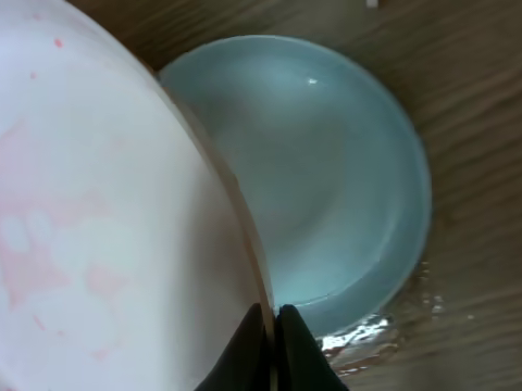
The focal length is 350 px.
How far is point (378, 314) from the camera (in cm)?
23.5
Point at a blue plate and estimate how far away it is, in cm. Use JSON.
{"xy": [330, 186], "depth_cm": 21.5}
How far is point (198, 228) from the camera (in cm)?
9.5
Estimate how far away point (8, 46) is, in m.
0.102
